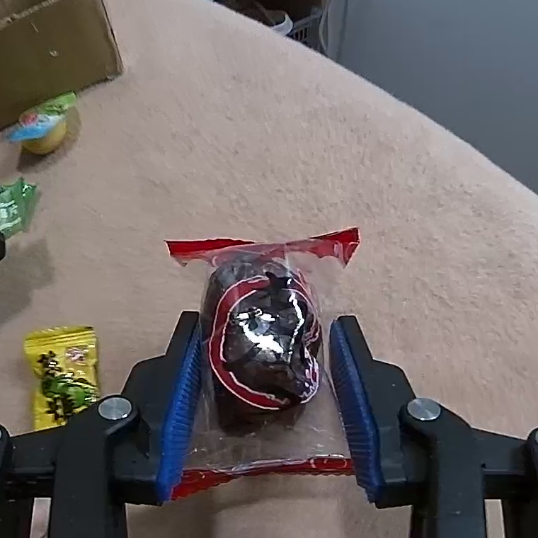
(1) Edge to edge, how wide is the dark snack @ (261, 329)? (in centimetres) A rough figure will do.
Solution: From the image, the width of the dark snack @ (261, 329) is estimated at 3 cm.
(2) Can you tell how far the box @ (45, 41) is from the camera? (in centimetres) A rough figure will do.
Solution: The picture puts the box @ (45, 41) at a depth of 20 cm.
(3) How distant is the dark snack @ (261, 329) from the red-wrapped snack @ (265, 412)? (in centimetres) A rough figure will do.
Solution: A straight line from the red-wrapped snack @ (265, 412) to the dark snack @ (261, 329) would be 2 cm long.
